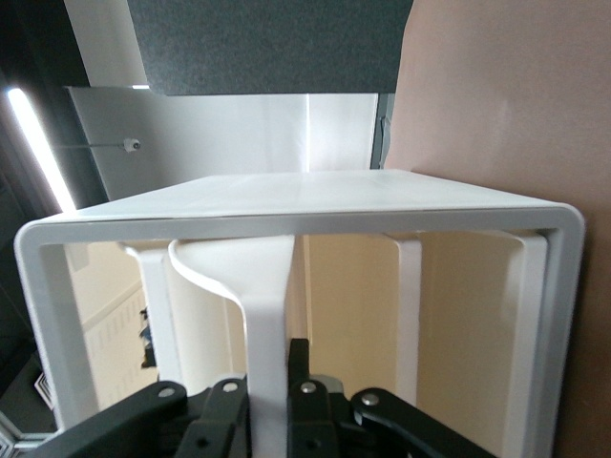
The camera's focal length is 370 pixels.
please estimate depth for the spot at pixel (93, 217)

Around 7 in

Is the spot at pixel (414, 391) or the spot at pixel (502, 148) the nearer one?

The spot at pixel (414, 391)

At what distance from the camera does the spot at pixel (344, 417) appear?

Around 4 in

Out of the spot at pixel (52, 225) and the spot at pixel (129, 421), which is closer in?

The spot at pixel (129, 421)

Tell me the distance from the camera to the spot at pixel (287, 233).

Around 7 in

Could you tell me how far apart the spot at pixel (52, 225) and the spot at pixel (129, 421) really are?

Around 5 in

